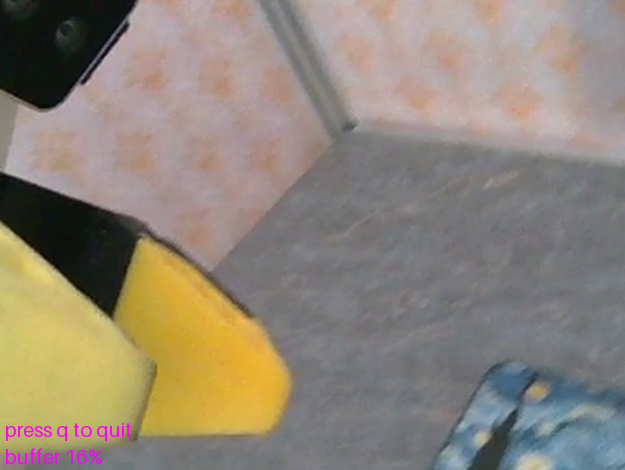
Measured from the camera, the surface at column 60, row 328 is 11.2 centimeters away.
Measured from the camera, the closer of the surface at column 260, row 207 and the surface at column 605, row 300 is the surface at column 605, row 300.
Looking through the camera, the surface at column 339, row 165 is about 92.2 centimeters away.
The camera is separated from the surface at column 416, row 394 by 60.8 centimeters.
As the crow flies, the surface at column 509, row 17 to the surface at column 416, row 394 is 37.6 centimeters.
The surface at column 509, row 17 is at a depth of 71.9 centimeters.
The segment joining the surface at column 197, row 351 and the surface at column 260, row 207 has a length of 79.3 centimeters.
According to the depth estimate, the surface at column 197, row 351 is 19.0 centimeters from the camera.
